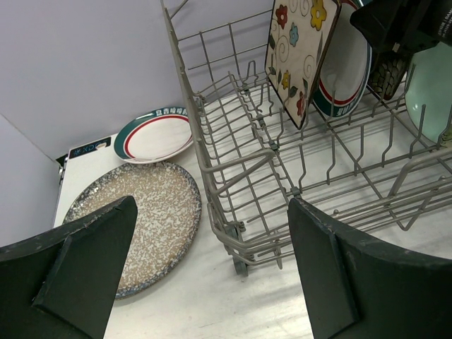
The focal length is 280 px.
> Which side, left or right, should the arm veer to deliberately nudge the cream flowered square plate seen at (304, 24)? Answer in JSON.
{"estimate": "right"}
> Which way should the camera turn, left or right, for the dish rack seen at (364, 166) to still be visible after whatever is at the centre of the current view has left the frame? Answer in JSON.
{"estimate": "right"}
